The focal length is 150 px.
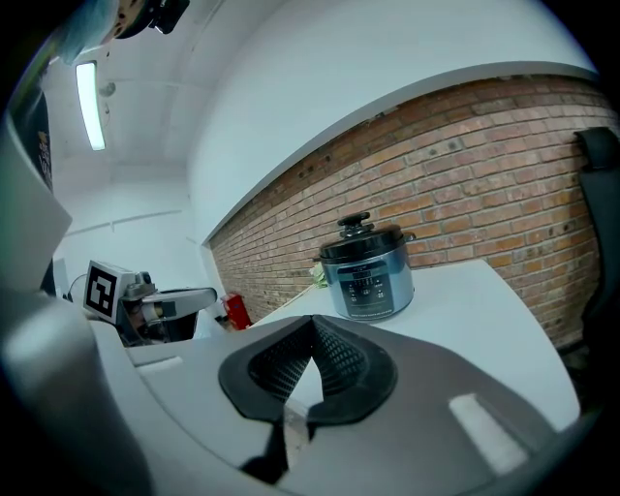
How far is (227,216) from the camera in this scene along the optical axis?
1280 millimetres

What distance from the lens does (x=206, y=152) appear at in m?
1.338

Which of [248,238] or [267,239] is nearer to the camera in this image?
[267,239]

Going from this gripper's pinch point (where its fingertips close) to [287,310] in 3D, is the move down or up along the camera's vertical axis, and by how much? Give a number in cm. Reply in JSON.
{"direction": "down", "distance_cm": 22.2}

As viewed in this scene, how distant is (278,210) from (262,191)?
24.0 cm

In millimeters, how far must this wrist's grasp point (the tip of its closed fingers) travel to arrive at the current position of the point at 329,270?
264

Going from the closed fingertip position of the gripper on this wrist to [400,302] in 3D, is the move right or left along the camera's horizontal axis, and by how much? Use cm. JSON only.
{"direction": "right", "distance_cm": 21.7}

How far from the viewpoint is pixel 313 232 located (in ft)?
2.791

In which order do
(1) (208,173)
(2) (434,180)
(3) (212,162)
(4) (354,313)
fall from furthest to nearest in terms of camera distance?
(1) (208,173)
(3) (212,162)
(2) (434,180)
(4) (354,313)

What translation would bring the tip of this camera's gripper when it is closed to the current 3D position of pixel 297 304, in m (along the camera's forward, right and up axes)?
(0.496, -0.059, -0.205)

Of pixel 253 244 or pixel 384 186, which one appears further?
pixel 253 244

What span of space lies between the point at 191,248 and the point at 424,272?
296.9 centimetres

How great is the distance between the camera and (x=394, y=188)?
0.545m

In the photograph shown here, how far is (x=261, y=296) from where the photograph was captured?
1455 mm

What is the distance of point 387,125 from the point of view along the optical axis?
1.591ft

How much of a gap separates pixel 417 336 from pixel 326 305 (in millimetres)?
320

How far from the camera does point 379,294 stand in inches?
11.76

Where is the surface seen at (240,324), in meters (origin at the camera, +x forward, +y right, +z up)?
(1.736, -0.986, -1.080)

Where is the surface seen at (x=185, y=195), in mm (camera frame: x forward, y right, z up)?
(2080, -2310, 901)

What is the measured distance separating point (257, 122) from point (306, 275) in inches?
41.81

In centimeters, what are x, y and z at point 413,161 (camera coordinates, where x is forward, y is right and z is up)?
(47.2, 40.1, 33.5)

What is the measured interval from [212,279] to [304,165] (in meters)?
2.447

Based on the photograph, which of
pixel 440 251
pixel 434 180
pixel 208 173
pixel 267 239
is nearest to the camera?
pixel 434 180

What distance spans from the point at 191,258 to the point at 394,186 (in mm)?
2858

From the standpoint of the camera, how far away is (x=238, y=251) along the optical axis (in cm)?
152.7

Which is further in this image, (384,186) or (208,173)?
(208,173)

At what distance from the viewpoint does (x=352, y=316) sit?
0.336 meters
